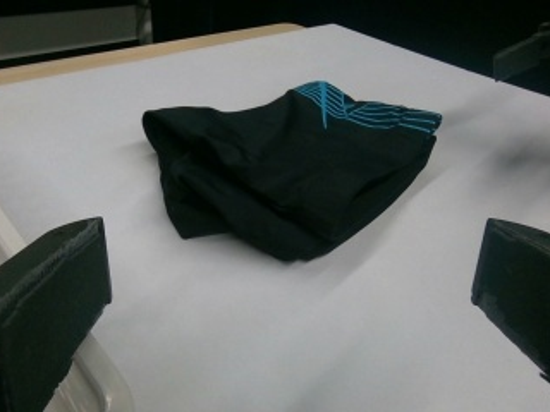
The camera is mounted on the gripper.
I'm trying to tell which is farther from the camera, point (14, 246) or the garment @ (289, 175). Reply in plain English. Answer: Of point (14, 246) and the garment @ (289, 175), the one farther from the camera is the garment @ (289, 175).
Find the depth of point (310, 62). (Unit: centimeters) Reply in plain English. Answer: The camera sees point (310, 62) at a depth of 50.3 cm.
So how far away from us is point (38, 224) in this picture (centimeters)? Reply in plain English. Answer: Point (38, 224) has a depth from the camera of 21.8 cm.
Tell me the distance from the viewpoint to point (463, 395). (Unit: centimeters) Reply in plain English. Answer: Along the camera's viewing axis, point (463, 395) is 17.4 cm out.
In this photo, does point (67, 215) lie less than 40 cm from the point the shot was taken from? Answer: Yes.
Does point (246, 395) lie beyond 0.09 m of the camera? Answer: Yes.
